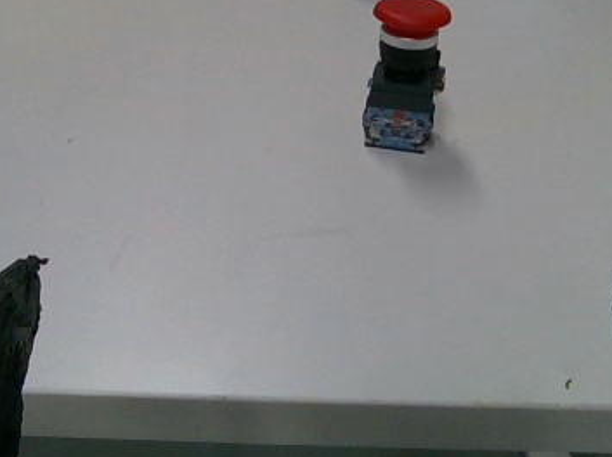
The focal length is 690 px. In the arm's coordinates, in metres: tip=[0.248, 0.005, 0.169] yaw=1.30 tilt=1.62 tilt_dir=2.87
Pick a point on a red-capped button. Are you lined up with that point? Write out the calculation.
Red-capped button: at (408, 75)
Going straight down, the gripper lands: below the picture
Offset right in the picture ≈ 0.063 m
Offset up in the picture ≈ 0.241 m
Picture right, in the arm's axes = (cos(yaw), sin(yaw)) = (cos(1.30), sin(1.30)) = (0.267, 0.964)
Picture up, in the arm's axes = (-sin(yaw), cos(yaw)) = (-0.964, 0.267)
Move = offset right × picture right + offset up × picture up = 0.063 × (0.267, 0.964) + 0.241 × (-0.964, 0.267) = (-0.216, 0.125) m
New position = tip + move = (0.248, 0.005) + (-0.216, 0.125) = (0.032, 0.130) m
Length of the move = √((-0.216)² + 0.125²) = 0.250 m
Lined up (within 0.02 m)? 0.250 ≥ 0.02, so no
